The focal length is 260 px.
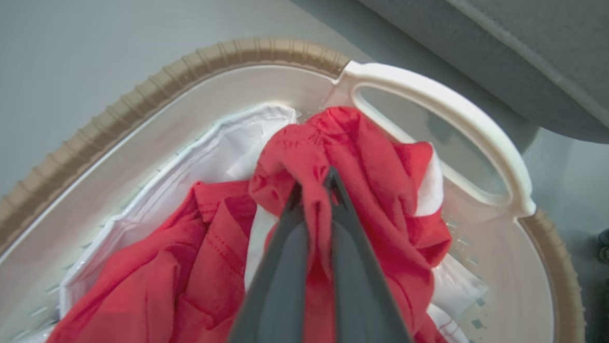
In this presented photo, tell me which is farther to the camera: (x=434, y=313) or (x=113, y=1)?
(x=113, y=1)

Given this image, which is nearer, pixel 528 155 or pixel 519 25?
pixel 519 25

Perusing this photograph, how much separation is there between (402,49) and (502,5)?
140 millimetres

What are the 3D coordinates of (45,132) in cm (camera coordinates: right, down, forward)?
(-23.3, -3.5, 22.1)

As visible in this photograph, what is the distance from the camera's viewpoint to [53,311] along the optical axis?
0.117 metres

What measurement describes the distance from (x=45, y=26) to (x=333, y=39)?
0.299 meters

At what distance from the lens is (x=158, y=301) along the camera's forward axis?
0.368 ft

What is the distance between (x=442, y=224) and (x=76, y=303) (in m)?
0.184

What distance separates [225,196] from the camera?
0.146 meters

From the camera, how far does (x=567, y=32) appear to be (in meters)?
0.158

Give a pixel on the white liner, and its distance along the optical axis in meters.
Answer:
(223, 151), 0.156 meters

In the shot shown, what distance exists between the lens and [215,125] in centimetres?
14.0

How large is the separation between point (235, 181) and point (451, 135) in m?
0.122

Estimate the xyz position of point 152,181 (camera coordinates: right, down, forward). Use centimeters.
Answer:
(-7.8, 0.5, 13.2)

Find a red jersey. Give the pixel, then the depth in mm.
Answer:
[363,151], 114 mm

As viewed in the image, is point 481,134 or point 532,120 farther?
point 532,120

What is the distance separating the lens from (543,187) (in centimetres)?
31.0

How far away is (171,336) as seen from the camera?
115 millimetres

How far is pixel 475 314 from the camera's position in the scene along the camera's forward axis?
0.518ft
